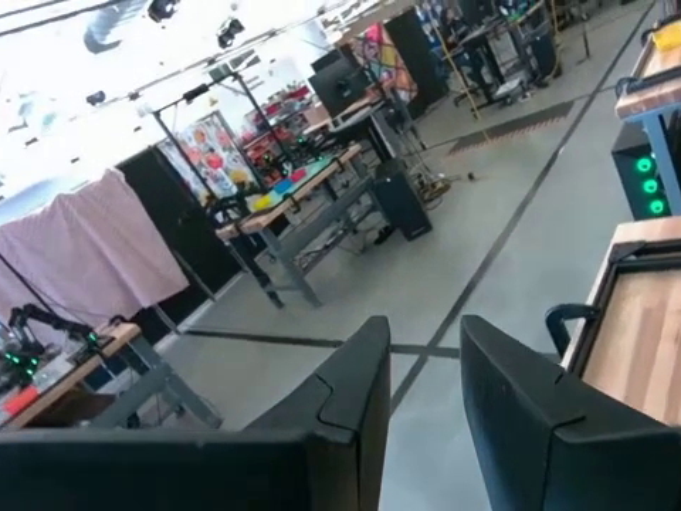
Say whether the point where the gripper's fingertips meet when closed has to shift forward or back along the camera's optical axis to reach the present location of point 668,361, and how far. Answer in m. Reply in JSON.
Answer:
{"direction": "forward", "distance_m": 0.522}

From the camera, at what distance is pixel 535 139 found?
4368 millimetres

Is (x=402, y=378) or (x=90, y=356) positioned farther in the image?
(x=90, y=356)

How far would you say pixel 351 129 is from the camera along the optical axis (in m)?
4.321

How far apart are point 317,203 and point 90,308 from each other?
7.346ft

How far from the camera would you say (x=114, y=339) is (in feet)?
8.724

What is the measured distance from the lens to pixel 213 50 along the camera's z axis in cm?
544.0

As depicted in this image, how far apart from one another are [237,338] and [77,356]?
5.038ft

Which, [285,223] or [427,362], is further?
[285,223]

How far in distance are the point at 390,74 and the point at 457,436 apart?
5039 millimetres

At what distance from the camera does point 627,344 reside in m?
0.700

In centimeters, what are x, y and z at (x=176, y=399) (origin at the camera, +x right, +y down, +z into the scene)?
(-104.9, 93.1, 306.8)

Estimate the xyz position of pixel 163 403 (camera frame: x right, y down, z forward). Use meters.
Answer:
(-1.147, 0.973, 3.117)

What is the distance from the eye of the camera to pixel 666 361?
633 mm

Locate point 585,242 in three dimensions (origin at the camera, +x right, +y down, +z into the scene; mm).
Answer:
(1407, -78, 2509)

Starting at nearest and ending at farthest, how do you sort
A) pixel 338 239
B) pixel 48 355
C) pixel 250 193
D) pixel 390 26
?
pixel 48 355 < pixel 250 193 < pixel 338 239 < pixel 390 26

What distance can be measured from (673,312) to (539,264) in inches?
77.43

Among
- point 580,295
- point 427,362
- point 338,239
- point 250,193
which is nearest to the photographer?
point 580,295

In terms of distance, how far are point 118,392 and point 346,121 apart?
2.906m

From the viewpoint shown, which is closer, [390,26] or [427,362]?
[427,362]

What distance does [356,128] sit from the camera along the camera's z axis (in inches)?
171.74

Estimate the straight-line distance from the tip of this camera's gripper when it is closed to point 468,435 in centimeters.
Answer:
192.6

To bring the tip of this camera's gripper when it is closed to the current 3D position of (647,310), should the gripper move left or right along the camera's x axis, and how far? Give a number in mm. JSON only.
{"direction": "right", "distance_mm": 506}

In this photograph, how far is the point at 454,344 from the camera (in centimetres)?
238.0

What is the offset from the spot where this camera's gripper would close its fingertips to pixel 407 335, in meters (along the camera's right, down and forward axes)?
(0.382, 0.454, 2.585)

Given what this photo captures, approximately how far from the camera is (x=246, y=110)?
478.2 cm

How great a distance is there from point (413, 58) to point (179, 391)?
5.033 metres
